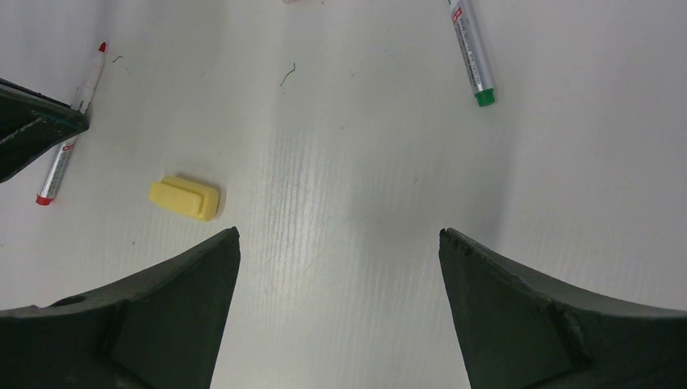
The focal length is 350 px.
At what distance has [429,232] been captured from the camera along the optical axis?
0.694ft

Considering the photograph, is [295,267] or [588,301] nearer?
[588,301]

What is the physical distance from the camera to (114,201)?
0.866 ft

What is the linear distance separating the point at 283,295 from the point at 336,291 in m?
0.04

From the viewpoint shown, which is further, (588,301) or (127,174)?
(127,174)

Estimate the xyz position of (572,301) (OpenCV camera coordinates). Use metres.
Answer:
(0.048, 0.022, 0.072)

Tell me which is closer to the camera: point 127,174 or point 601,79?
point 601,79

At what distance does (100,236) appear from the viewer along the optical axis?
26.9cm

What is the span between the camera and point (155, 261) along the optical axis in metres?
0.26

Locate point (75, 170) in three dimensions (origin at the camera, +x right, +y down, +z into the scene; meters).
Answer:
(-0.208, -0.020, 0.271)

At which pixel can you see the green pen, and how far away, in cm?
(472, 49), 19.3 cm

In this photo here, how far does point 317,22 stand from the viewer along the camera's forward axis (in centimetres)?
21.9

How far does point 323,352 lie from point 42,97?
0.25m

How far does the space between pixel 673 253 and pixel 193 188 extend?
0.28m

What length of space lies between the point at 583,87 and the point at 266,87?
18.6cm

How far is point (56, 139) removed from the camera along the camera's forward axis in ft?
0.81

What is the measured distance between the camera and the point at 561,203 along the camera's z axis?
19.4 centimetres

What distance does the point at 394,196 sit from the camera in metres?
0.21
